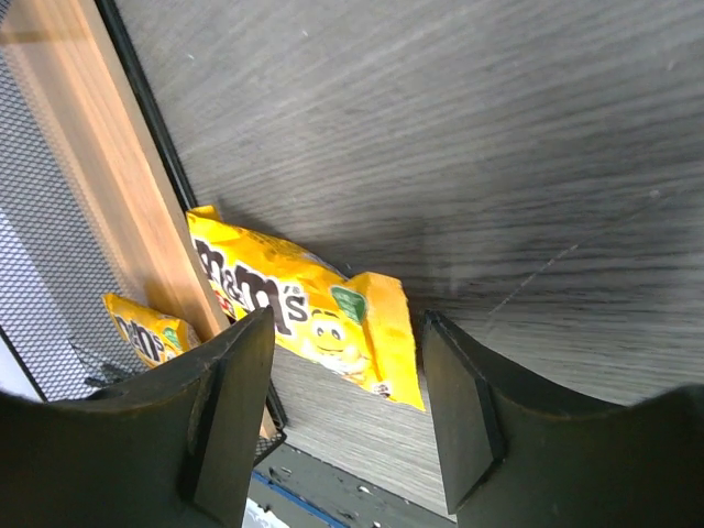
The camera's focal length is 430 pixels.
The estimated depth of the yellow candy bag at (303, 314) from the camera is 16 cm.
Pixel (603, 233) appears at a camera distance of 10 cm.
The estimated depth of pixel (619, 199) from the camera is 10 cm.
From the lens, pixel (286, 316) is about 17 cm away.
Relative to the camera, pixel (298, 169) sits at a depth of 17 cm.
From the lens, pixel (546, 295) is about 12 cm away.
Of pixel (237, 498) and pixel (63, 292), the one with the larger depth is pixel (63, 292).
